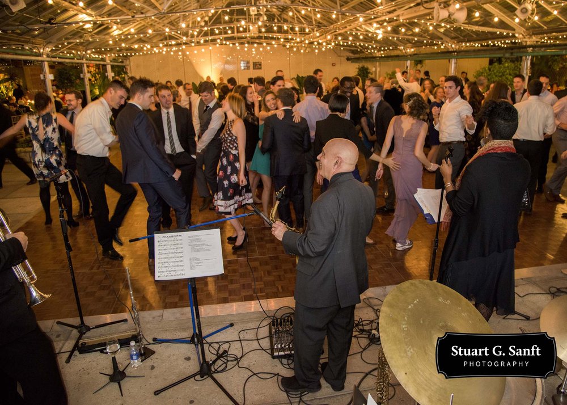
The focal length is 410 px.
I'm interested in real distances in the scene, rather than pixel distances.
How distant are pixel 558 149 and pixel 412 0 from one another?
5.24 m

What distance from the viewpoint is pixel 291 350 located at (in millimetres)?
2949

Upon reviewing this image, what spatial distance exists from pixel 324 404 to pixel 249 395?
0.48 m

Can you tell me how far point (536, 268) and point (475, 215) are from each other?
6.55 feet

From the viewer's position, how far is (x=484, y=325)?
1671 millimetres

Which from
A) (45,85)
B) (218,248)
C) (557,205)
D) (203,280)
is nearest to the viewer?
(218,248)

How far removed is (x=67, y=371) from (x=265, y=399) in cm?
142

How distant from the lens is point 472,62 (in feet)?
60.1

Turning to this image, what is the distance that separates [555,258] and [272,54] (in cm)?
2018

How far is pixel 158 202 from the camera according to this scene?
4.26m

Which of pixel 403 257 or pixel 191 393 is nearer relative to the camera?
pixel 191 393

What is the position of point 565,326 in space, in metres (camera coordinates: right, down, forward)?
(1.45, 0.64, 2.12)

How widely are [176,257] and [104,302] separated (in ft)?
5.39

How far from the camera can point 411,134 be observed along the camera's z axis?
4320 mm

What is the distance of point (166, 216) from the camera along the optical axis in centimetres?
523

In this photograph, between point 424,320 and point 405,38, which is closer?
point 424,320

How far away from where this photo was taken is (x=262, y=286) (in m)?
4.00

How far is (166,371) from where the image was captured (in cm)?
286

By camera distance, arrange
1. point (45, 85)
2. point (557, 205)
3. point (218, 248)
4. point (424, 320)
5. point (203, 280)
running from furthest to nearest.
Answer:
point (45, 85) > point (557, 205) > point (203, 280) > point (218, 248) > point (424, 320)

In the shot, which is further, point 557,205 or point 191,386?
point 557,205

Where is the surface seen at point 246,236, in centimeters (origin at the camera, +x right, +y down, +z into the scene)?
(-45, 41, 504)

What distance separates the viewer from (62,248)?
4.84 meters

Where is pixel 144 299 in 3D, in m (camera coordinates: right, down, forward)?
(-1.28, 0.89, 3.82)
